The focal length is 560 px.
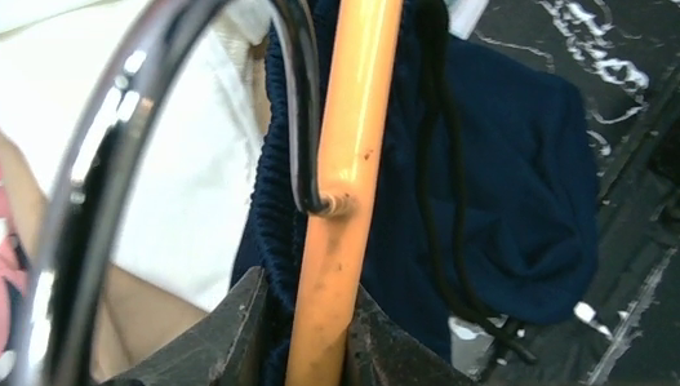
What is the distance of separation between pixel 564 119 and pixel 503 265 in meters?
0.129

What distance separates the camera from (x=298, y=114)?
10.1cm

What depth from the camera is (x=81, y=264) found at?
0.146 feet

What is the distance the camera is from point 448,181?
16.56 inches

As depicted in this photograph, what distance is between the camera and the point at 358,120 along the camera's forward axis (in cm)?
10.7

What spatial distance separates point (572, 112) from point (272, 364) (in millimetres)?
405

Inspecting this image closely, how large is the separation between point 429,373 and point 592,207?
40.4cm

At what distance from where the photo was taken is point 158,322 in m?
0.358

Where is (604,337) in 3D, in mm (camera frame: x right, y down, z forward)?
(198, 109, 425)

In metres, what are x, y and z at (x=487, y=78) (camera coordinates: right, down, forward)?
(0.114, -0.089, 0.442)

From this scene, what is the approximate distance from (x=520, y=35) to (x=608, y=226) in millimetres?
171

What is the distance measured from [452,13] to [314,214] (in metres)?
0.402

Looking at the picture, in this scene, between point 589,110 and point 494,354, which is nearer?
point 494,354

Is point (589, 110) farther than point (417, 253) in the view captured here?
Yes

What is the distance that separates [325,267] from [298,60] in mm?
39

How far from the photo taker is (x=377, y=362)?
83mm

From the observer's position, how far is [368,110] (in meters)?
0.107

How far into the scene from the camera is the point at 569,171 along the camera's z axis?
43.9 cm

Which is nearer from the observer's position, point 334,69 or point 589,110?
point 334,69

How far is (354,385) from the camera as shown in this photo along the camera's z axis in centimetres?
7.1

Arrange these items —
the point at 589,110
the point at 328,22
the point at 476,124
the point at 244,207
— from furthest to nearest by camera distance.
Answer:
the point at 589,110 → the point at 476,124 → the point at 244,207 → the point at 328,22

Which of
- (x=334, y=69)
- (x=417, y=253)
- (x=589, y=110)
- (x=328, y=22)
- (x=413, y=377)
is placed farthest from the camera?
(x=589, y=110)

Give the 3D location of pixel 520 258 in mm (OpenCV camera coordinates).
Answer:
(132, 48, 414)
